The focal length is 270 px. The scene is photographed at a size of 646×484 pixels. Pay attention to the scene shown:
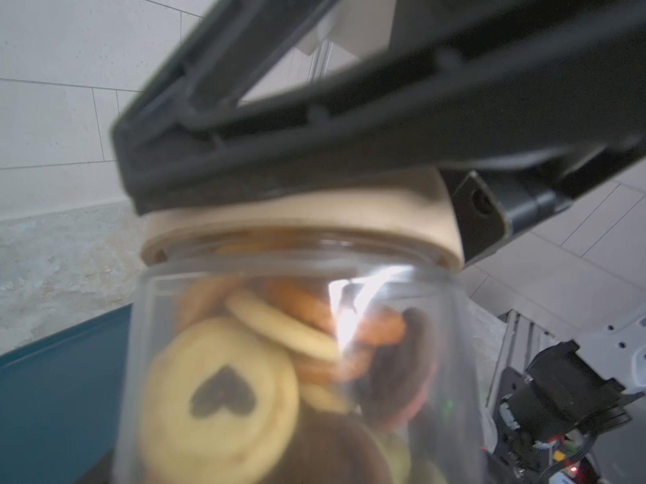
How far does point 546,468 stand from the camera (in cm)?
36.1

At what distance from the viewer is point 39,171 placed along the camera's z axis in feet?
1.39

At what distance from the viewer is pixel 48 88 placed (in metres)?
0.39

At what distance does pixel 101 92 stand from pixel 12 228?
0.833ft

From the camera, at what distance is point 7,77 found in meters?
0.35

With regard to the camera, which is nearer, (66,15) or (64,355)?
(64,355)

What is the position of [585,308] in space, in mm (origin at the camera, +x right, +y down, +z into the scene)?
(539, 131, 611)

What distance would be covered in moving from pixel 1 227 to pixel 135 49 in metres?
0.35

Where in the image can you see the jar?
[298,376]

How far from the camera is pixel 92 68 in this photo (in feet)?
1.39

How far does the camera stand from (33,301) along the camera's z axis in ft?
1.02

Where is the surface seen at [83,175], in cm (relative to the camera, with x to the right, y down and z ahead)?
(-45.5, -11.8, 47.5)

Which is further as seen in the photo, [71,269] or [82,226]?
[82,226]

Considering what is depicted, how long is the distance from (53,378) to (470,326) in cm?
67.0

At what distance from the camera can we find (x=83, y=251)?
1.291 ft

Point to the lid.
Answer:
[374,202]

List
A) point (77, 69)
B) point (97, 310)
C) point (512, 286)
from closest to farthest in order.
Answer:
1. point (97, 310)
2. point (77, 69)
3. point (512, 286)

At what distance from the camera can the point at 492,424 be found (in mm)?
385

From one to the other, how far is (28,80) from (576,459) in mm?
904
